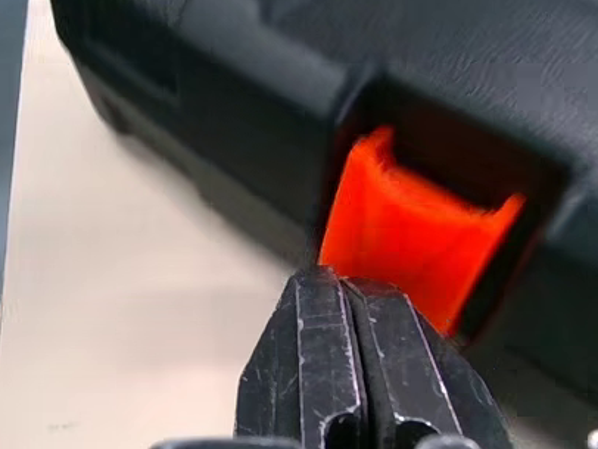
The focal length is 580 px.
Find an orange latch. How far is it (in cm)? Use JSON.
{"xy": [401, 231], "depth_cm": 10.4}
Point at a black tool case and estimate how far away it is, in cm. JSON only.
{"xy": [578, 68], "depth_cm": 10.3}
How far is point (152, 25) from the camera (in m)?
0.13
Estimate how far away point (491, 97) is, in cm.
10.0
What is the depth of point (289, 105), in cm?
11.0
